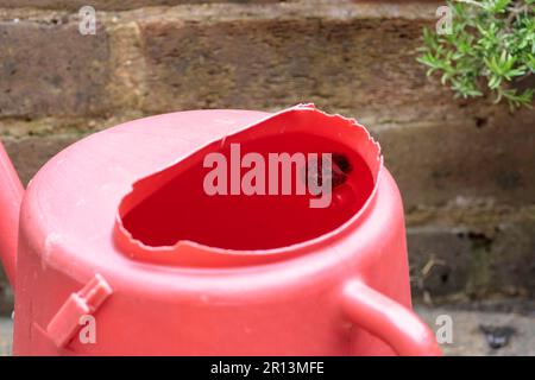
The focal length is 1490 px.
Depth to the watering can opening, please.
A. 2.486 m
B. 0.819 m
C. 1.427 m
D. 0.470 m
Answer: B.
Depth to the watering can handle, please.
A. 1.736 m
B. 0.415 m
C. 0.669 m
D. 1.077 m
Answer: C.
Depth to the weathered brick seen at <289, 61>, please.
A. 1.573 m
B. 0.439 m
C. 0.672 m
D. 1.028 m
Answer: D.
Depth to the spot at <427, 37>, please.
A. 0.574 m
B. 0.992 m
Answer: B.
Depth to the spot at <288, 16>, please.
A. 1.010 m
B. 0.480 m
Answer: A.
